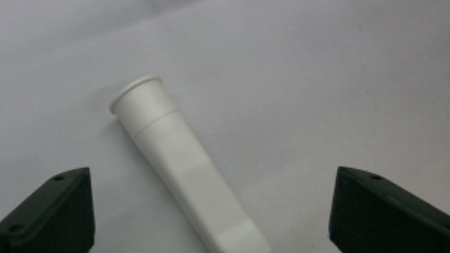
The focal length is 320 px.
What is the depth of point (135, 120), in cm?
13.0
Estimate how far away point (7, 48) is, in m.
0.149
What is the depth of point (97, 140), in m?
0.145
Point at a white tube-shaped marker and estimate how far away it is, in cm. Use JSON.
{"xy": [188, 177], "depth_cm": 12.6}
